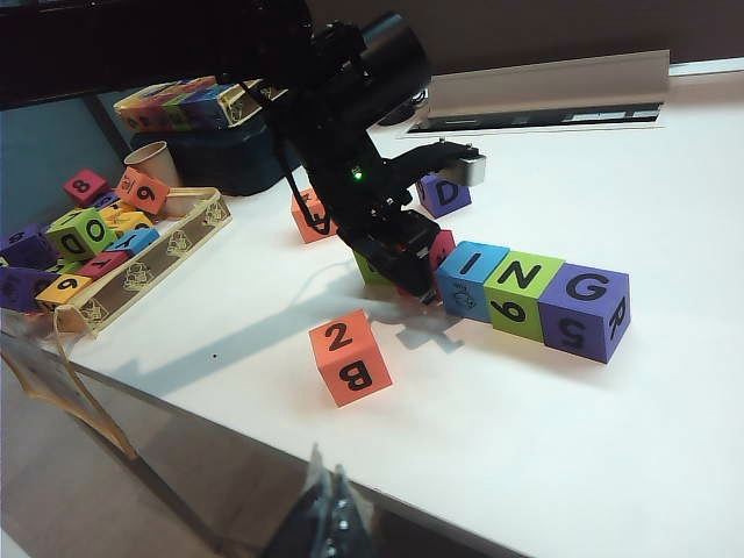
Prompt: Ranking the lime green cube located at (515, 285) and the paper cup located at (151, 159) by distance from the camera, which comes out farther?
Response: the paper cup

Prompt: Tell me the width of the purple block located at (585, 302) in the real world. A rough figure will do.
Response: 7 cm

Prompt: How far away does the purple cube located at (27, 249) sit from the point where this was shot? A rough figure will do.
Response: 72 cm

